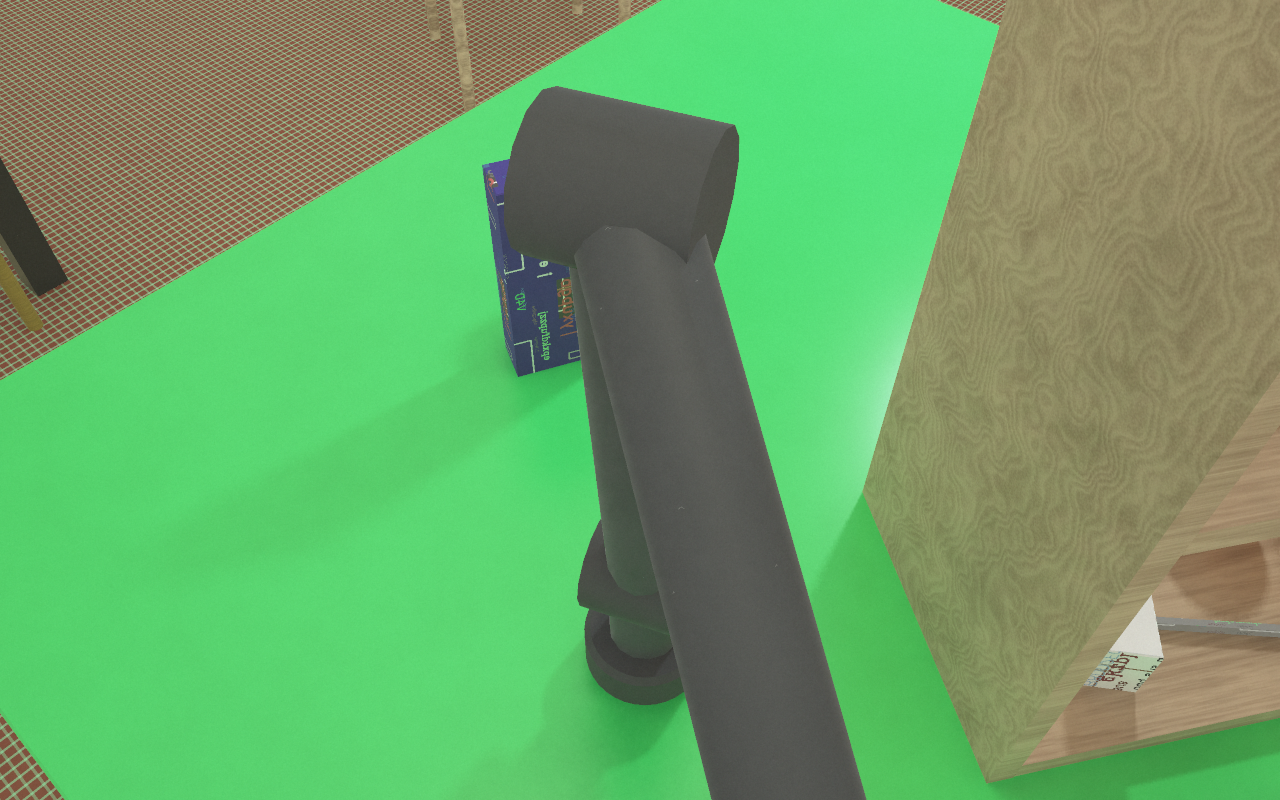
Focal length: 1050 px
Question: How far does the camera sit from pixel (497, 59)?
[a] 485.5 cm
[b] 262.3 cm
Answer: [b]

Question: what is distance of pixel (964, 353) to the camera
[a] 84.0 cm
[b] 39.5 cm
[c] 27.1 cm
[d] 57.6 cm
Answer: [d]

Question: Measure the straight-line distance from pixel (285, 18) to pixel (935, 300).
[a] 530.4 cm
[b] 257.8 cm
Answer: [b]

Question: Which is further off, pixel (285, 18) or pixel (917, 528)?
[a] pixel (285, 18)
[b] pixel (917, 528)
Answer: [a]

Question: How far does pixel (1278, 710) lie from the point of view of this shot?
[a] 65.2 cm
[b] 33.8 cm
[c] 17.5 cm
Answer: [a]

